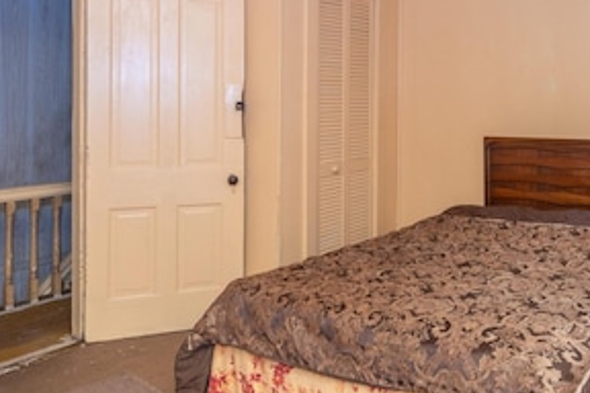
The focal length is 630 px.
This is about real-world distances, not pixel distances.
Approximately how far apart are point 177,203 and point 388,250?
145cm

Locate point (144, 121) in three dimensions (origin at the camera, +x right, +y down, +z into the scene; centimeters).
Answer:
(-86, -46, 384)

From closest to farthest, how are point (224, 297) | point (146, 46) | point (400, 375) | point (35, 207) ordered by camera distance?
point (400, 375) < point (224, 297) < point (146, 46) < point (35, 207)

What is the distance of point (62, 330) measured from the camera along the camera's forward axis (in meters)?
4.23

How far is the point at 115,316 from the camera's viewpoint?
3.96 metres

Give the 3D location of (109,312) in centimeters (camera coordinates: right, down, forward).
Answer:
(-103, 64, 395)

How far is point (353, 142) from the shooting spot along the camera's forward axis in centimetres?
435

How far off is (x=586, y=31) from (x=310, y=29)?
1.75m

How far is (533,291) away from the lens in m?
2.38

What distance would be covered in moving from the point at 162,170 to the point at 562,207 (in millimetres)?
2457

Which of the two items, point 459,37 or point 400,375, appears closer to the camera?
point 400,375

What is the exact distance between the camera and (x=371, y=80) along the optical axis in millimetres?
4439

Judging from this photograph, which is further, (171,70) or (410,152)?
(410,152)

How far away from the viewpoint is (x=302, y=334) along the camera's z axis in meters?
2.36

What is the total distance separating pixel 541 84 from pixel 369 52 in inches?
48.5

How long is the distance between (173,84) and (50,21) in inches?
59.1

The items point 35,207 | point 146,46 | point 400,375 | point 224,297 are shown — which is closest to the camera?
point 400,375

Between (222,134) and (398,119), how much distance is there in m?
1.47

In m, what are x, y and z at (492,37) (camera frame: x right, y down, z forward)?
(1.37, -1.09, 4.10)

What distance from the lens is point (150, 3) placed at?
374 centimetres

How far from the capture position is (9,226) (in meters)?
4.48

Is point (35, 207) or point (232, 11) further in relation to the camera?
point (35, 207)

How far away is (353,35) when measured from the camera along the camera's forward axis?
4258mm
